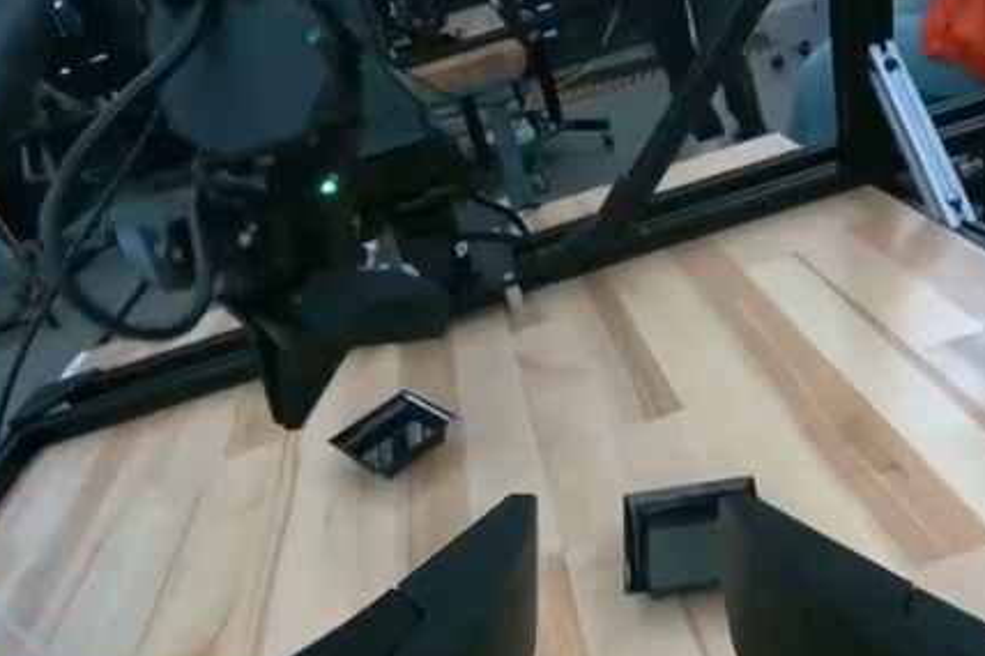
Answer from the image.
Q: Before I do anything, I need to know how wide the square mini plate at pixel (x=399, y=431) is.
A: About 0.06 m.
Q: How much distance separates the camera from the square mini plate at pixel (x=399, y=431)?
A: About 0.47 m.
